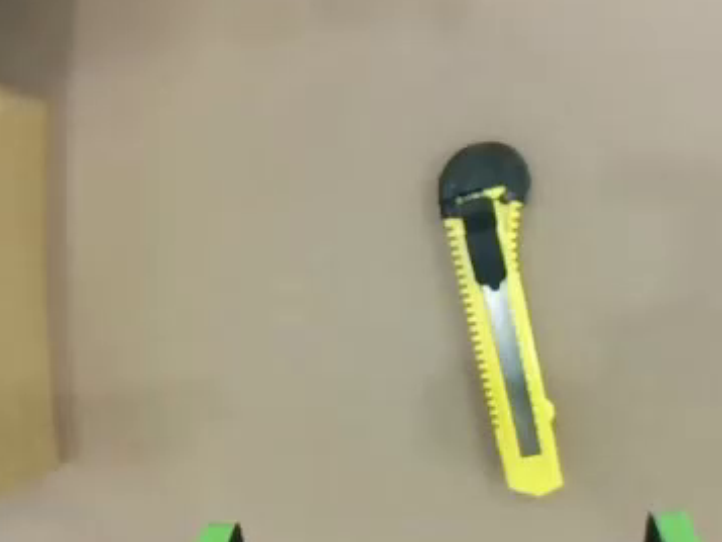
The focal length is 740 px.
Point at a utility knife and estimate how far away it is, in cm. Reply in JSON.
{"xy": [500, 354], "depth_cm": 30.0}
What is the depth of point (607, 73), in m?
0.291
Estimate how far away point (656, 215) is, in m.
0.294
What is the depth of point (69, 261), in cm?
32.3
